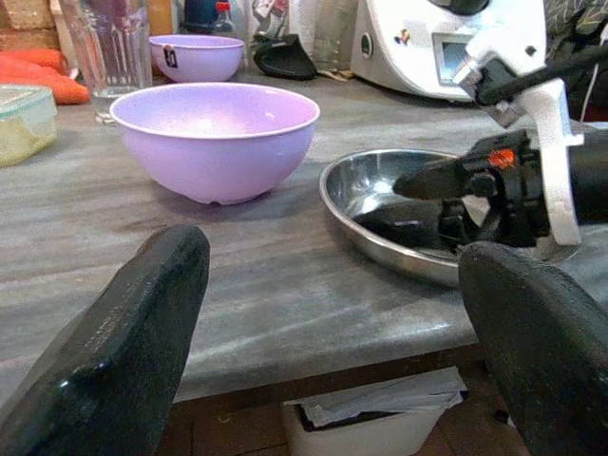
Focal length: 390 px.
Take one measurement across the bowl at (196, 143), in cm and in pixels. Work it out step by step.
Physical span: about 11.6 cm
Opposite edges: (123, 143), (310, 143)
Apparent span = 310 - 123 = 187 px
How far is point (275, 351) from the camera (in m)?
0.169
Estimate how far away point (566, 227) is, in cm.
17.3
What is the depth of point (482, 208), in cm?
20.3
